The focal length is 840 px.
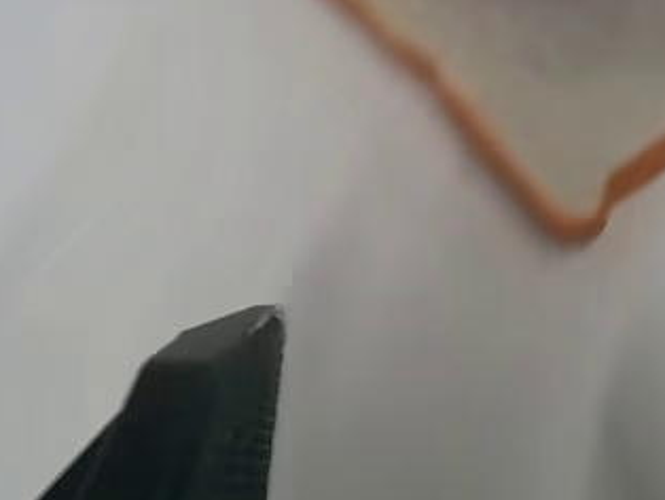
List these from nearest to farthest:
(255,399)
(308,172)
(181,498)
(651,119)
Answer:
(181,498)
(255,399)
(651,119)
(308,172)

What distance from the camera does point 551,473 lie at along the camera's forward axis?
0.403ft

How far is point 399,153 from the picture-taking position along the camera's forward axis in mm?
155

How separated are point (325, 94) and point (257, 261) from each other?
37 mm

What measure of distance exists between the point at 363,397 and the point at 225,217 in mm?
43

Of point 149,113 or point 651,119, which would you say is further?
point 149,113

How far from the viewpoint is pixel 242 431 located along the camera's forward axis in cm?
8.4

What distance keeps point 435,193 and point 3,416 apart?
0.268ft

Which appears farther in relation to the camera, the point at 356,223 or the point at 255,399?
the point at 356,223

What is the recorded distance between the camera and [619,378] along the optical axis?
0.128 metres

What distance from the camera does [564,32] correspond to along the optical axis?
0.477 ft

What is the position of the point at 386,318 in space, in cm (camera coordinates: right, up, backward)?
(0.9, -1.2, -14.0)

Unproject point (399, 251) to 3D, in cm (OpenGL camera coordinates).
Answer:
(1.2, 0.0, -14.6)

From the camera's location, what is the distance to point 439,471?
12.6cm

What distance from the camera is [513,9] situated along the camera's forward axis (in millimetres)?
150

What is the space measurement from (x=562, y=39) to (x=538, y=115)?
0.054 feet

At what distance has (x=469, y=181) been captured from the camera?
0.150 m

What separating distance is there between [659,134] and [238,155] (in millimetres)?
76

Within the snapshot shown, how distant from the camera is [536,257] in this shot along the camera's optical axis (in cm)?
14.1

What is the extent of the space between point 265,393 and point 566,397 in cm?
5.5

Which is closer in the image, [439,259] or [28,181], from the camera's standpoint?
[439,259]

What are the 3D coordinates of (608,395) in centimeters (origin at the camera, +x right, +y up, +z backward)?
(4.3, -2.3, -12.7)

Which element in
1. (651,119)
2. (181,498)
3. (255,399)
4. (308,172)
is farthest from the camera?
(308,172)
